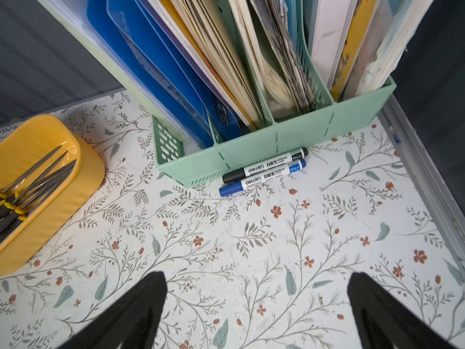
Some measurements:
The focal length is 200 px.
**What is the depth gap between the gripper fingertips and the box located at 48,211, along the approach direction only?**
176 millimeters

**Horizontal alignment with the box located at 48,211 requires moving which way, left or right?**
Left

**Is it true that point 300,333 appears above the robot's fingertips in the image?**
No

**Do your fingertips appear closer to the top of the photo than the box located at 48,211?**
No

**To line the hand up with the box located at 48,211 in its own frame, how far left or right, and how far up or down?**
325 millimeters to the left, 99 millimeters down

